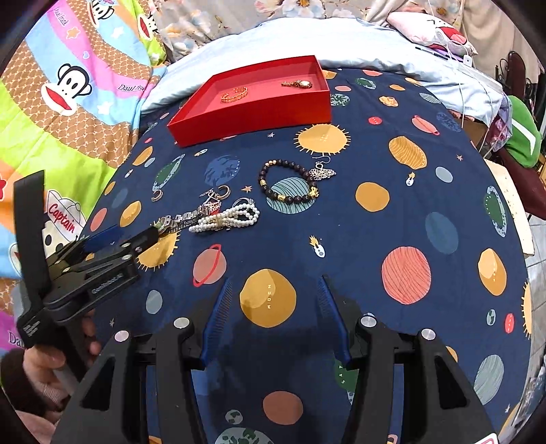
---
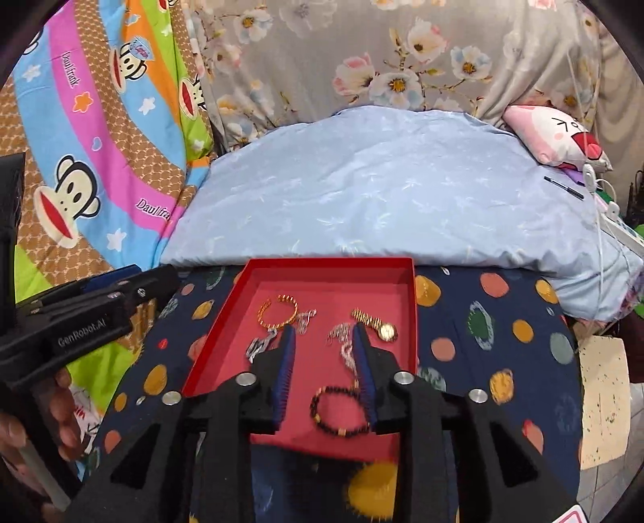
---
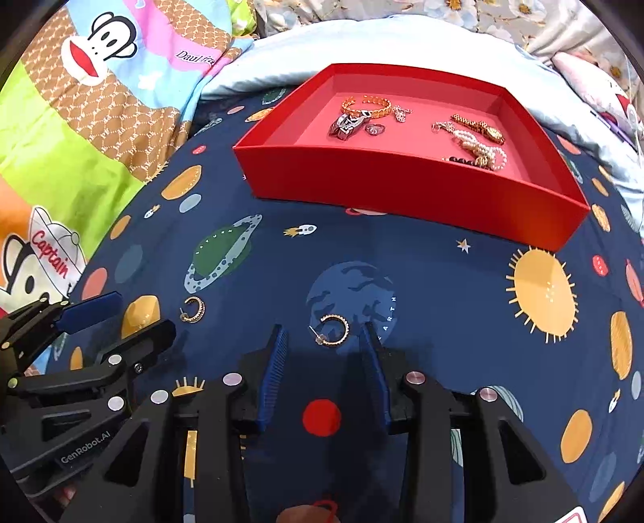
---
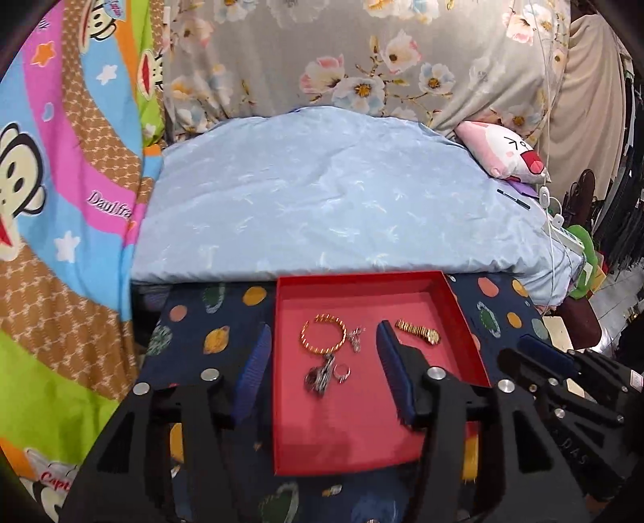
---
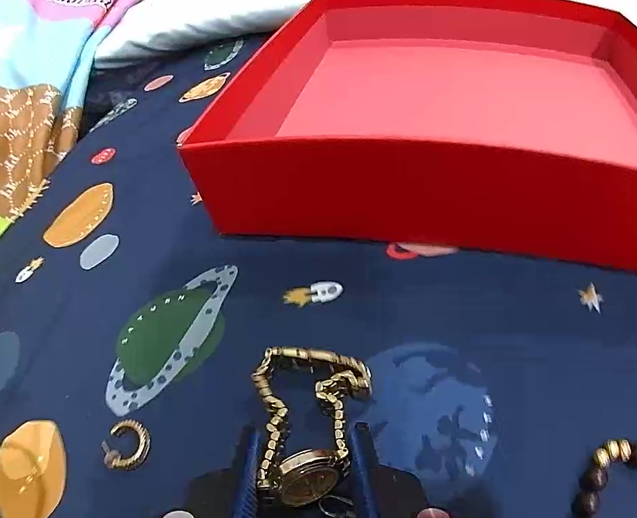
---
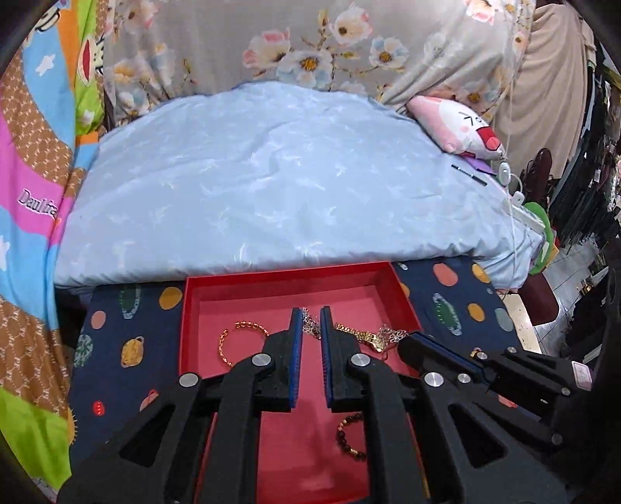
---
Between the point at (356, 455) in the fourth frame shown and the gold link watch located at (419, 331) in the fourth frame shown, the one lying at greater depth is the gold link watch located at (419, 331) in the fourth frame shown.
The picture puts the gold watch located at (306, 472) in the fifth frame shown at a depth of 11.0 cm.
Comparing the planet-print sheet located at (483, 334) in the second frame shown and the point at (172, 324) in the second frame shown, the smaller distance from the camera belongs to the planet-print sheet located at (483, 334) in the second frame shown.
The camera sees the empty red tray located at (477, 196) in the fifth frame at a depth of 13.7 cm.
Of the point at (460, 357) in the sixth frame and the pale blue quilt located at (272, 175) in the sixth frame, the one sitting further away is the pale blue quilt located at (272, 175) in the sixth frame.
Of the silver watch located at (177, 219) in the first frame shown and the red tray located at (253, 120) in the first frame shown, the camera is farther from the red tray.
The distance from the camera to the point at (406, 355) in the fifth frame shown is 13.7 cm.
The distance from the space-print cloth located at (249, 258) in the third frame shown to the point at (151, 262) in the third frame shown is 9.9 cm.
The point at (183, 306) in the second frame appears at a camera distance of 40.3 cm.
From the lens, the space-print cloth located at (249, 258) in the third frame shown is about 16.1 cm away.
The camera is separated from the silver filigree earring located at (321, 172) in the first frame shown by 21.3 cm.
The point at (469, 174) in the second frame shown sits 48.4 cm from the camera.
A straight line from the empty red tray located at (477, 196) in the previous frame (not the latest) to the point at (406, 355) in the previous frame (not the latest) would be 5.9 cm long.
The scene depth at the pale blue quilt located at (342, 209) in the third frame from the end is 46.5 cm.
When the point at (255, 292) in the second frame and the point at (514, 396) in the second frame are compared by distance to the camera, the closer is the point at (514, 396) in the second frame.
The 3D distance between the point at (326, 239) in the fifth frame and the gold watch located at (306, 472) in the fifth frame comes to 9.5 cm.
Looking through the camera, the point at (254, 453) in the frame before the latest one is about 9.8 cm away.
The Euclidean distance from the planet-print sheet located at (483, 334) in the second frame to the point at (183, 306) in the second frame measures 47.8 cm.
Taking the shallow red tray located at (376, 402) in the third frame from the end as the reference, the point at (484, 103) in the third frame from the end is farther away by 49.0 cm.
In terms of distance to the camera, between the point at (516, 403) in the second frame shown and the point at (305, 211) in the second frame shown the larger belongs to the point at (305, 211) in the second frame shown.
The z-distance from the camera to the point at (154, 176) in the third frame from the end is 51.4 cm.
